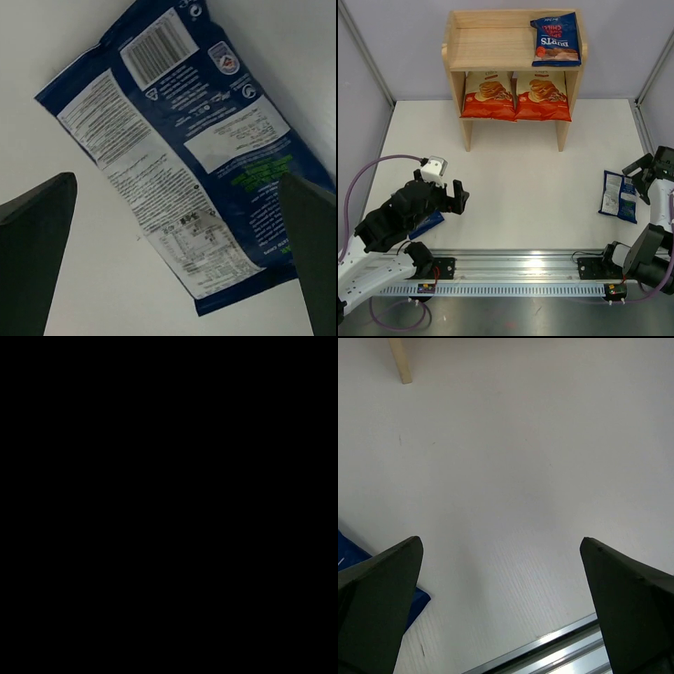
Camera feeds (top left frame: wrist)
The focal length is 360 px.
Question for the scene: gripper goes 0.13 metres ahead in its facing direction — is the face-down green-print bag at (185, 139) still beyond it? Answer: no
